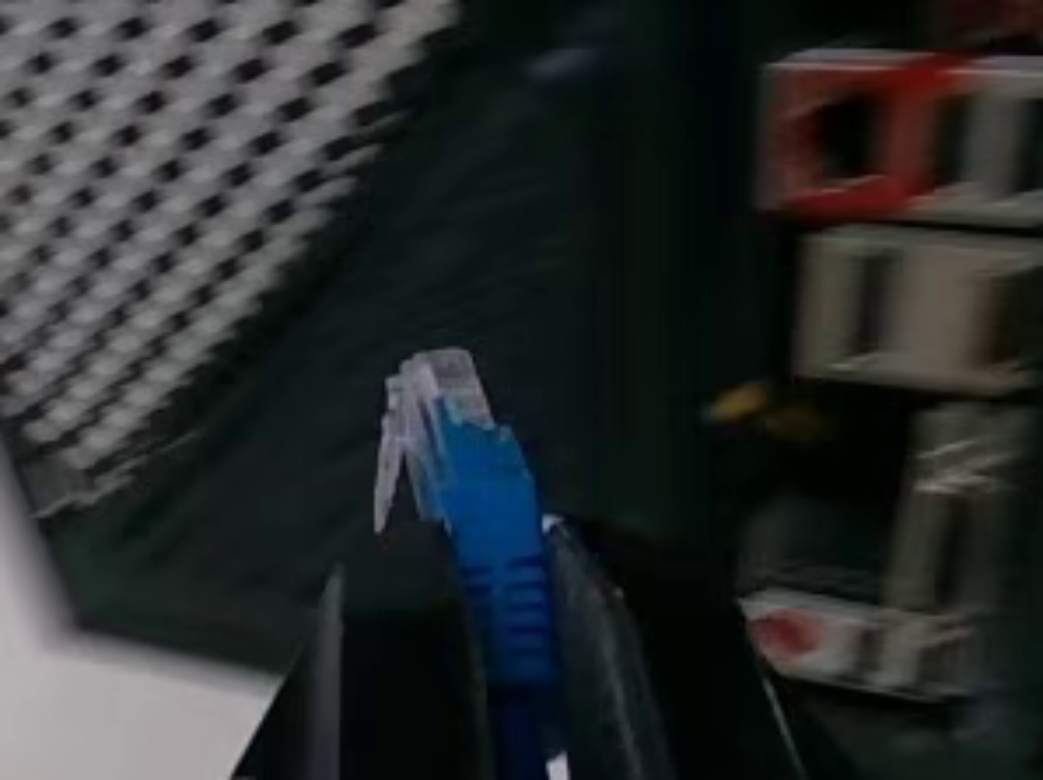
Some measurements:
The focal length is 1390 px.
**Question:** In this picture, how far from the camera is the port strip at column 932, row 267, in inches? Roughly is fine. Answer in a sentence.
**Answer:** The port strip at column 932, row 267 is at a depth of 6 inches.

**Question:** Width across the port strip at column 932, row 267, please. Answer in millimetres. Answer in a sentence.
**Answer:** To fit around the port strip at column 932, row 267, the fingers should spread 28 millimetres.

